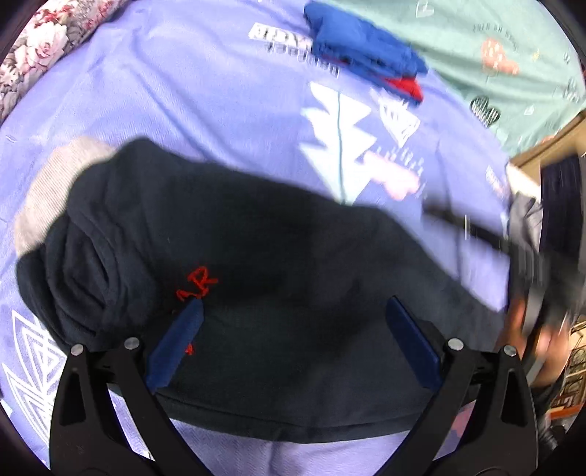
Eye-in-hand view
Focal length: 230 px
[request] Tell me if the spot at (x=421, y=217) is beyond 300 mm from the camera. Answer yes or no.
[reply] no
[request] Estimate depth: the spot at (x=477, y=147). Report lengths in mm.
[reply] 390
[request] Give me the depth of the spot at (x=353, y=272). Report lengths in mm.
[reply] 147
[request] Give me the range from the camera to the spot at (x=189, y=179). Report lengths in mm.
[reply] 121
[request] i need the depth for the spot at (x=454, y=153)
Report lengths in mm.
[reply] 322
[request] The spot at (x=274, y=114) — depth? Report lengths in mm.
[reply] 189
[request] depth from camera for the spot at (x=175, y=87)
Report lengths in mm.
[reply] 155
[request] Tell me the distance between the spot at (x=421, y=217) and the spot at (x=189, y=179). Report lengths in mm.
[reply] 238
